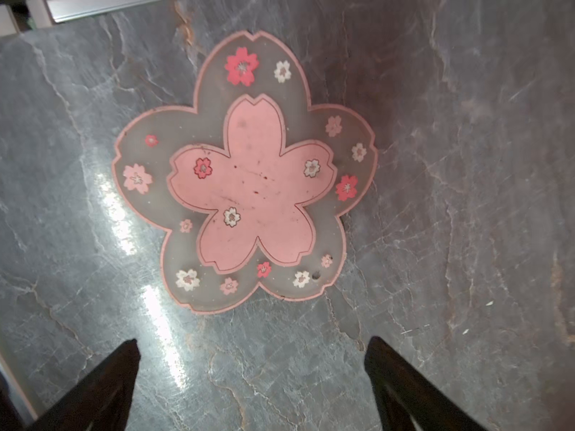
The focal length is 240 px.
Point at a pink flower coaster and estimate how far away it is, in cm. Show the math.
Pixel: (253, 166)
Edge pixels: (161, 265), (340, 105)
Apparent size = sqrt((340 - 161)^2 + (265 - 105)^2) = 240 px
True size: about 14.2 cm
Depth = focal length * true size / apparent size = 240 * 14.2 / 240 = 14.2 cm
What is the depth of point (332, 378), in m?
0.191
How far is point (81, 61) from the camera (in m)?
0.121
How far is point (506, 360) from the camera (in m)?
0.219
